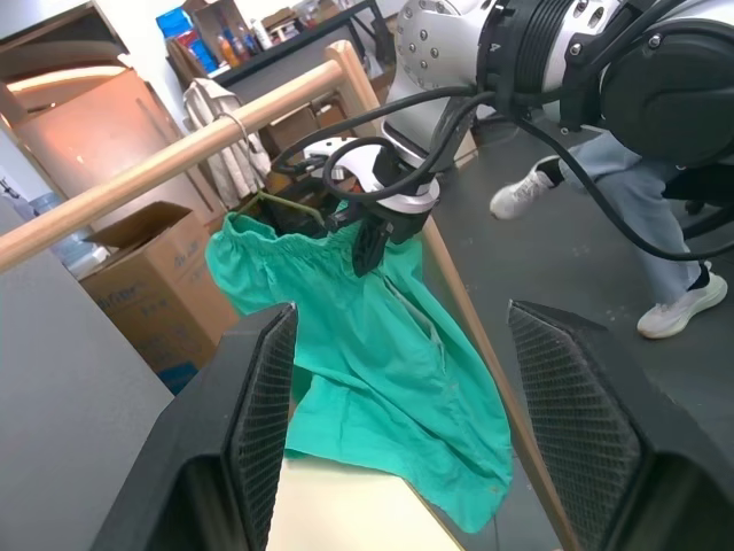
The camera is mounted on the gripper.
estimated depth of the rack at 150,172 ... 0.42 metres.
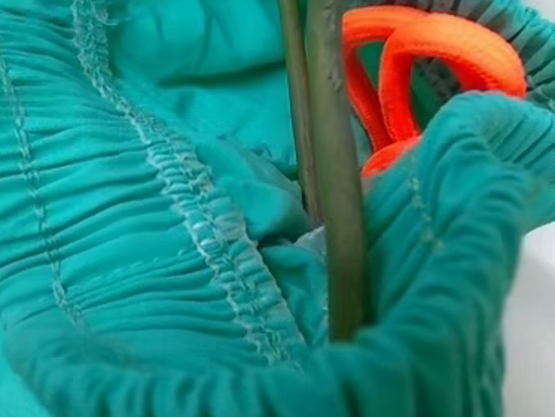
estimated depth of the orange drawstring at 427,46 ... 0.09 metres.
